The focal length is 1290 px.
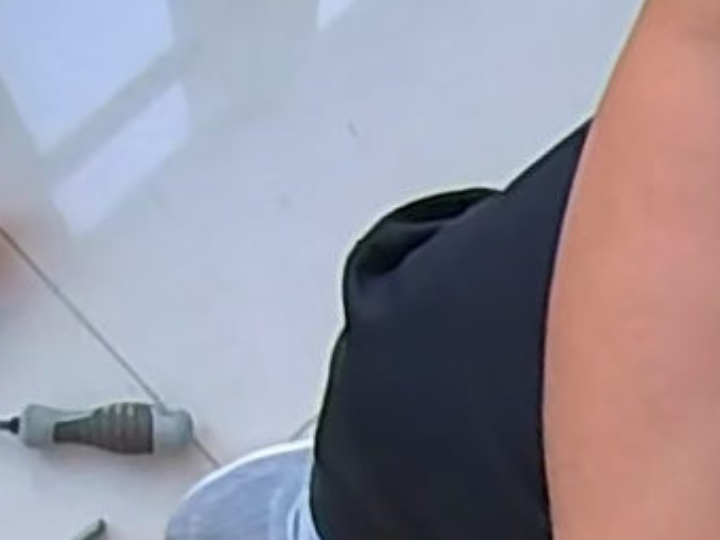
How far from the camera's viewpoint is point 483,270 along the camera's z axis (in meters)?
0.373

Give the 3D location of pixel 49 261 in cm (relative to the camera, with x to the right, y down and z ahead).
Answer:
(-20.2, -0.6, 83.1)

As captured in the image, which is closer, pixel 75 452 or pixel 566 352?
pixel 566 352

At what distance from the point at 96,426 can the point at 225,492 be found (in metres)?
0.094

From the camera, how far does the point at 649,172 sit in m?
0.292

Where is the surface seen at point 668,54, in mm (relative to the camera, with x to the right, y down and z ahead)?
(67, -47, 291)

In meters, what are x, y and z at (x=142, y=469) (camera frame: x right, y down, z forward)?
(-0.141, 0.129, 0.827)

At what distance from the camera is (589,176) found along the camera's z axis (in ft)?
1.009

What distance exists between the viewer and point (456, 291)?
37.3cm

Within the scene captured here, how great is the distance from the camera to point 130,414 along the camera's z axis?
2.677 ft

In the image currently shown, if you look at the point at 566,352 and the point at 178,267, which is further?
the point at 178,267

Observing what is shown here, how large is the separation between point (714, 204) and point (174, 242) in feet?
2.041

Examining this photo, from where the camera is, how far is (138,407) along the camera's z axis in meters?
0.818

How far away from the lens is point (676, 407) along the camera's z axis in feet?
0.946

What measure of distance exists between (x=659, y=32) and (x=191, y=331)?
62.5 cm

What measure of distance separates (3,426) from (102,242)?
5.39 inches

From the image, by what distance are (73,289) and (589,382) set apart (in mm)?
595

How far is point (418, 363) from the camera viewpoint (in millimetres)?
366

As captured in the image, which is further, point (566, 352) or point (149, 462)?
point (149, 462)

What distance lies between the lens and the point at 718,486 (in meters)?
0.286

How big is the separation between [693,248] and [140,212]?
24.13 inches
